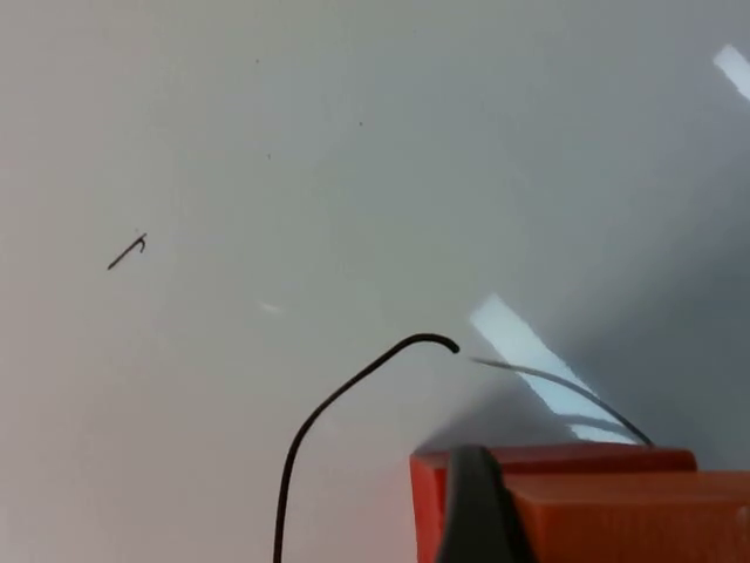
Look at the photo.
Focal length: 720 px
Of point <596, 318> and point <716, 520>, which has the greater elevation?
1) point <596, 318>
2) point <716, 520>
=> 2
